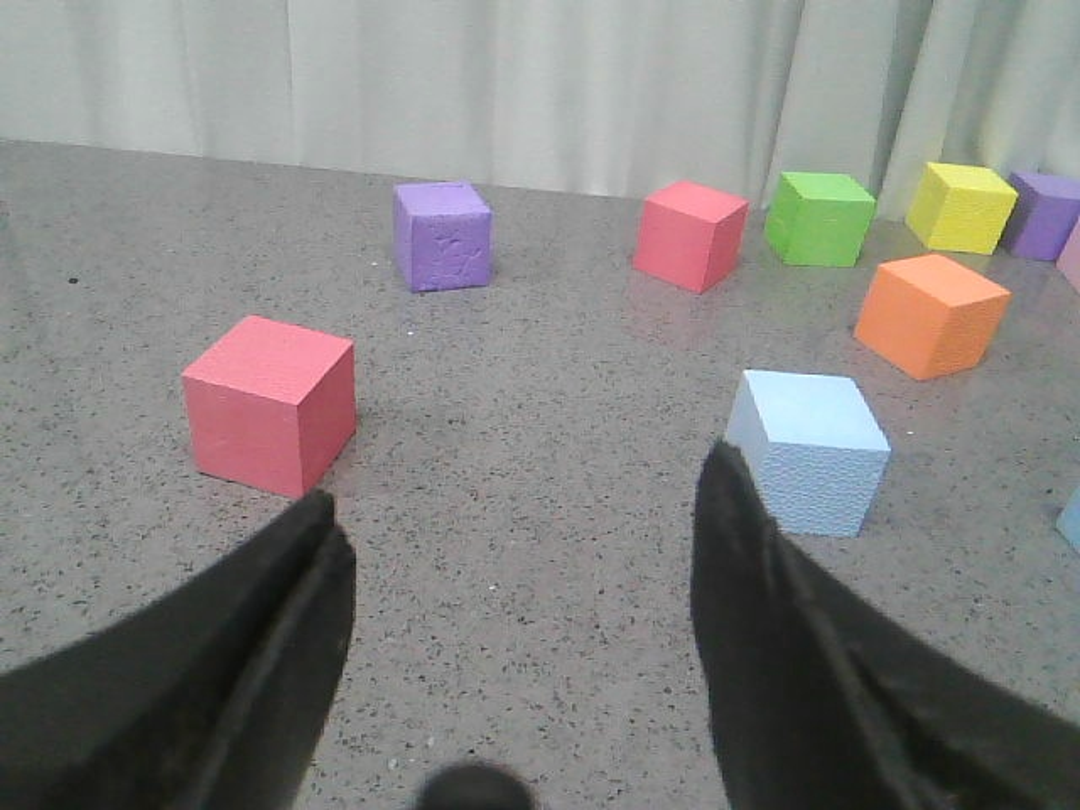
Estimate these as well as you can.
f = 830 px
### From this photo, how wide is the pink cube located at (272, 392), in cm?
about 9.4 cm

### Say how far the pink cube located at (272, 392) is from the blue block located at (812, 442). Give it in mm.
about 256 mm

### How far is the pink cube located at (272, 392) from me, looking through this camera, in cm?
about 38.7 cm

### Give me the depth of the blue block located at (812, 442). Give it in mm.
about 395 mm

